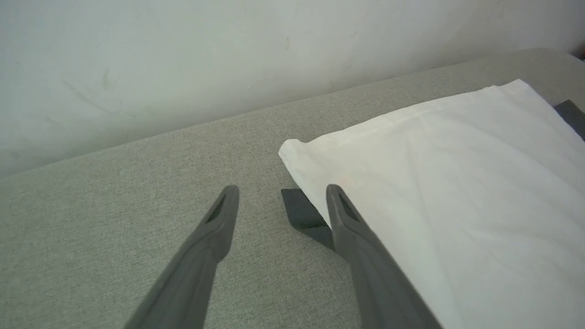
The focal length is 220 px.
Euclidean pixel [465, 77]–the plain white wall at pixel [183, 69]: 41 centimetres.
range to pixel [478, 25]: 36 centimetres.
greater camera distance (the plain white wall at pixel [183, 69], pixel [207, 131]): The plain white wall at pixel [183, 69].
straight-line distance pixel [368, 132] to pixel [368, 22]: 17 centimetres.
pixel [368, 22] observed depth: 31 centimetres.
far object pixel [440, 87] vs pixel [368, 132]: Pixel [440, 87].
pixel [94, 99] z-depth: 30 centimetres.
